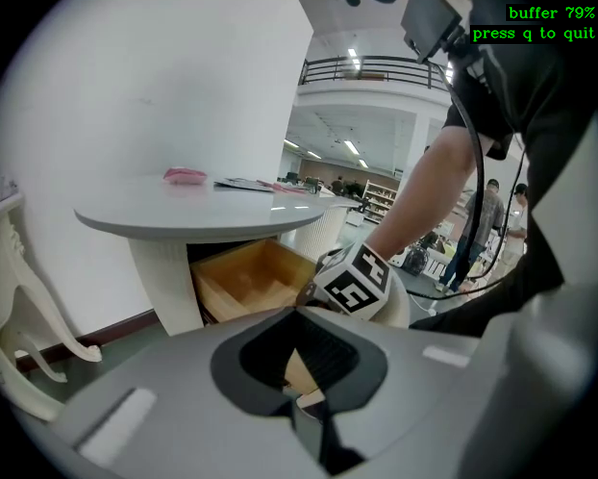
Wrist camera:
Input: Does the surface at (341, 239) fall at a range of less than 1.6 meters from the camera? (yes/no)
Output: no
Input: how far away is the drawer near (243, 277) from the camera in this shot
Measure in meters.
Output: 0.38 meters
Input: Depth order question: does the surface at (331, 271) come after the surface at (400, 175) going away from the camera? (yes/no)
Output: no
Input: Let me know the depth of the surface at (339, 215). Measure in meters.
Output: 0.90 meters
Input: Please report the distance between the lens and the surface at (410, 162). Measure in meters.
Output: 1.72 meters
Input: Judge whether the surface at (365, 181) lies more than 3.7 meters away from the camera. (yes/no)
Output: yes
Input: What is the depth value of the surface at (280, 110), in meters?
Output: 0.71 meters
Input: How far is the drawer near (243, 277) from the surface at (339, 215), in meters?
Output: 0.71 meters
